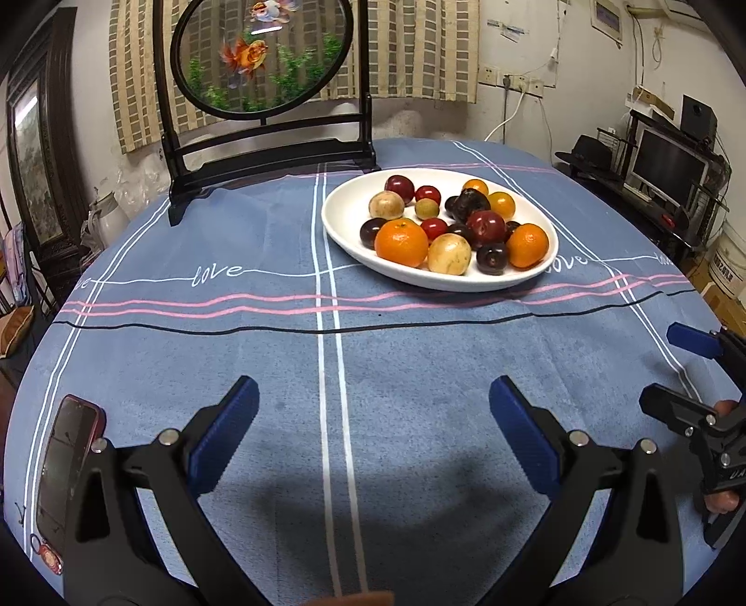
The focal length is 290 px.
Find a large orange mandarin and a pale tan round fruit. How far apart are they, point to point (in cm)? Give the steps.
Large orange mandarin: pixel (402, 243), depth ≈ 22.7 cm
Pale tan round fruit: pixel (448, 253), depth ≈ 22.1 cm
Gap in the image plane ≈ 3.8 cm
Depth gap = 22.7 − 22.1 = 0.6 cm
Distance = √(gap in the image plane² + depth gap²) = √(3.8² + 0.6²) = 3.8 cm
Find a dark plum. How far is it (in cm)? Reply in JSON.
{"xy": [491, 259], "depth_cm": 23.5}
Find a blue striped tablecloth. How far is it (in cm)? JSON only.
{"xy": [279, 373], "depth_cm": 18.2}
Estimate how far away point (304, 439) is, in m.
0.15
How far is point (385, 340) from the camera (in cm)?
20.2
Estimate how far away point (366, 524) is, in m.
0.11
